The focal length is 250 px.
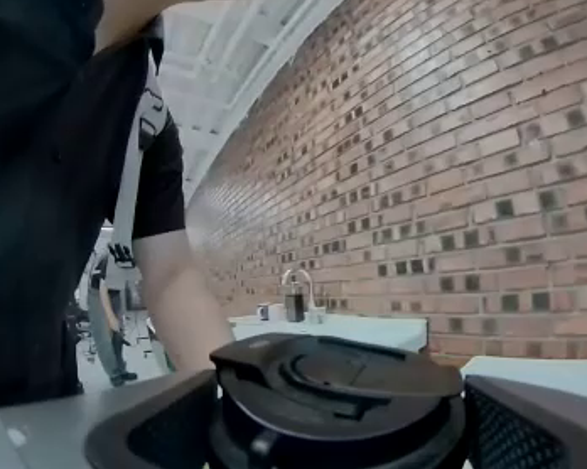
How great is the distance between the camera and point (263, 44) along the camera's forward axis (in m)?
1.764

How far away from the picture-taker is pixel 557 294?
1.245 ft

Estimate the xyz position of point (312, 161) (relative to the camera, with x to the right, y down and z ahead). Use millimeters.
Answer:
(91, -365, 1244)

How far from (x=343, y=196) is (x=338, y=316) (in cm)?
50.0

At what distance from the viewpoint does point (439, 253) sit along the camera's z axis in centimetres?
66.0

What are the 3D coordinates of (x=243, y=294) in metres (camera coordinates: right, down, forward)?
(-0.392, 0.459, 1.951)

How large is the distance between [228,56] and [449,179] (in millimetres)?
1869

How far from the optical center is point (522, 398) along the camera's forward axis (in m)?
0.059

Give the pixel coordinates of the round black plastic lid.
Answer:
(334, 402)

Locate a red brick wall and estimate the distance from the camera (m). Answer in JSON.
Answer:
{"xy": [516, 132], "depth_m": 0.476}

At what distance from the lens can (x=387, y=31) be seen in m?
0.863

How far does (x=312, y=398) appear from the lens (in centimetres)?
8.6

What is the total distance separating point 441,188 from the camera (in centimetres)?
66.7

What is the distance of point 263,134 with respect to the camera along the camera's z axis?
1.809 metres

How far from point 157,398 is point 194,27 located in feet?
8.201

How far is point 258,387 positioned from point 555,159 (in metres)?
0.730

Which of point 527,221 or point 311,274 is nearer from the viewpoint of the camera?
point 527,221

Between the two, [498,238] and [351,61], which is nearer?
[498,238]

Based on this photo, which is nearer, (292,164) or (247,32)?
(292,164)
